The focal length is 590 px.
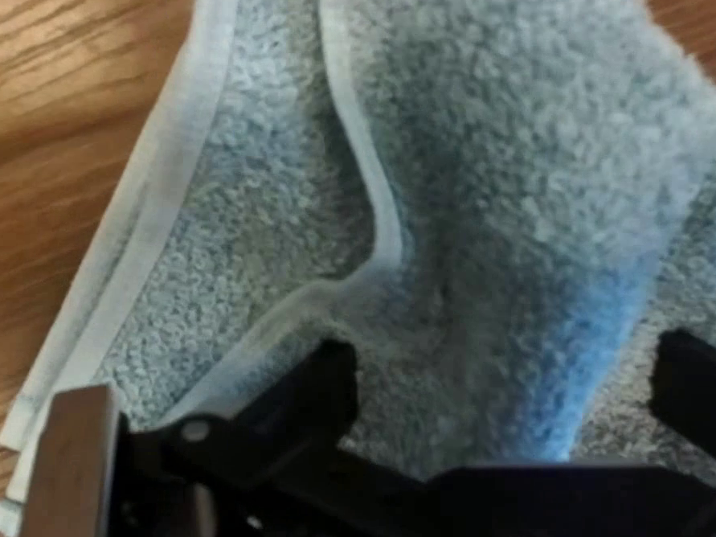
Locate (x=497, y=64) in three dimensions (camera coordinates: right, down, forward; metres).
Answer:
(0.029, -0.042, 0.121)

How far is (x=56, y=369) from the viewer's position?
15.3 cm

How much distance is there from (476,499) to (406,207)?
7.4cm

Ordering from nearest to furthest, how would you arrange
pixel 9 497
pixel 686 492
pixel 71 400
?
pixel 686 492 → pixel 71 400 → pixel 9 497

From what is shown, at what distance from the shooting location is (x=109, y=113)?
139 millimetres

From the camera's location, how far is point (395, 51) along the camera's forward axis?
126mm

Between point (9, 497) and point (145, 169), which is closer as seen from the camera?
point (145, 169)

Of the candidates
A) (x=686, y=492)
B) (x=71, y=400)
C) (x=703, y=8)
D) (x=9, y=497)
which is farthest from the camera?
(x=9, y=497)

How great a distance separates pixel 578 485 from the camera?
9.0 centimetres

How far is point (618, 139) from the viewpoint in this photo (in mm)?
122

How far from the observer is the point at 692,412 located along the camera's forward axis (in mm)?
132

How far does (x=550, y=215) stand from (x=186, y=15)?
0.299 feet

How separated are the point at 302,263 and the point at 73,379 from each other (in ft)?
0.21

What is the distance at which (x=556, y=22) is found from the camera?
12.0cm

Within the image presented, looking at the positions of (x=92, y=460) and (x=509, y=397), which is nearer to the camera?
(x=92, y=460)

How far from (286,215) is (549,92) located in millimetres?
64

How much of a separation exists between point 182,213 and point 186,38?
0.128 feet

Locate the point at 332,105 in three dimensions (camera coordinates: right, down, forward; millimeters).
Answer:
(-6, -37, 133)

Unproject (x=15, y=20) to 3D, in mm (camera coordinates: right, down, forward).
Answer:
(-74, -54, 133)

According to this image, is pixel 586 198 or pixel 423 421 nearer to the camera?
pixel 586 198

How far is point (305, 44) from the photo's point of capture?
13.0cm

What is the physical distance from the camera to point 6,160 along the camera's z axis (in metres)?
0.14

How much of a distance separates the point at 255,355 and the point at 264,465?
0.05 meters
